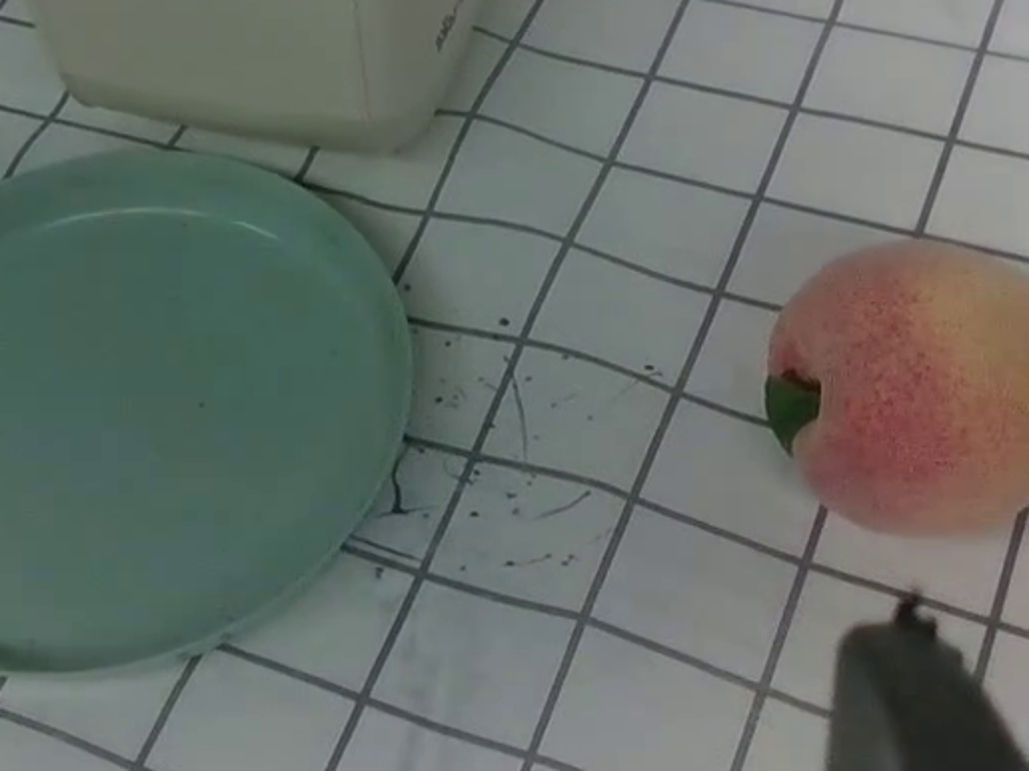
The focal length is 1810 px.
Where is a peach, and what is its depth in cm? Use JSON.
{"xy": [934, 368], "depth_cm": 43.9}
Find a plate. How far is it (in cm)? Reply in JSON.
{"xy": [98, 412], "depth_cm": 55.0}
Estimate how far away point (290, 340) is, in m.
0.555
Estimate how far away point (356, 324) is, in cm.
55.2
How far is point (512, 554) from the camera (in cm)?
50.4
